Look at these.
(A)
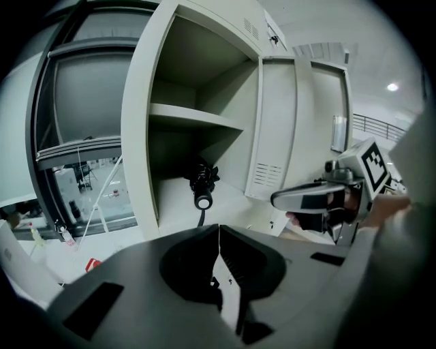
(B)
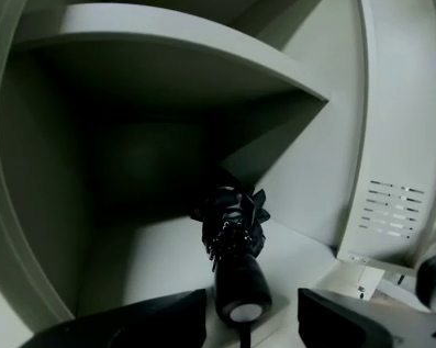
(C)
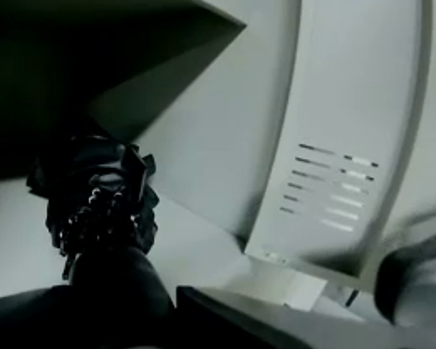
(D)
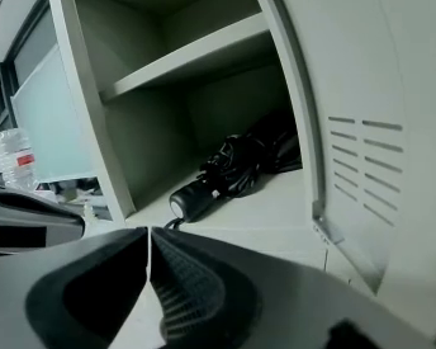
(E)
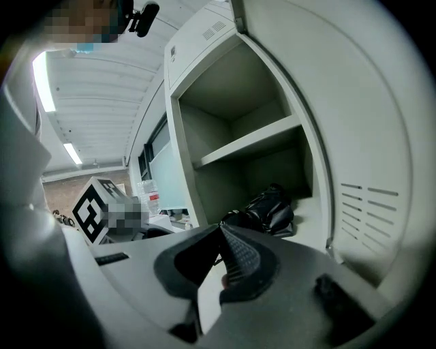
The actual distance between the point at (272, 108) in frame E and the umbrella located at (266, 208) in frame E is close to 49.1 cm.
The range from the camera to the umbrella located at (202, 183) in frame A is 26.4 cm.
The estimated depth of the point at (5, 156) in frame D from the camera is 73.2 cm.
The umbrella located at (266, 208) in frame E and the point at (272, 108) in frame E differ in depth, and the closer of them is the umbrella located at (266, 208) in frame E.
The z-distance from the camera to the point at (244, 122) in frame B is 33.7 cm.
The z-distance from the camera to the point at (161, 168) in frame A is 49.5 cm.
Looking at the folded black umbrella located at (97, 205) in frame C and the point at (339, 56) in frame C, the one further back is the point at (339, 56) in frame C.
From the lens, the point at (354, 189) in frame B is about 14.4 cm away.
